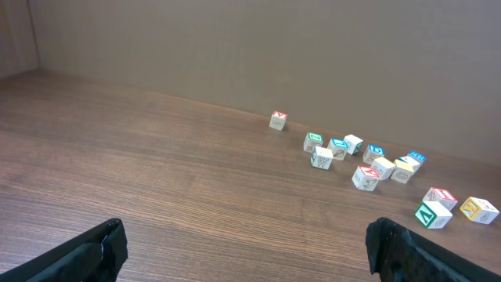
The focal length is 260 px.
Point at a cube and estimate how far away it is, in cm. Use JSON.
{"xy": [434, 215], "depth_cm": 37.2}
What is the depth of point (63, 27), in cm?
56.8
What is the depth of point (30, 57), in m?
0.586
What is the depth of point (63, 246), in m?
0.069
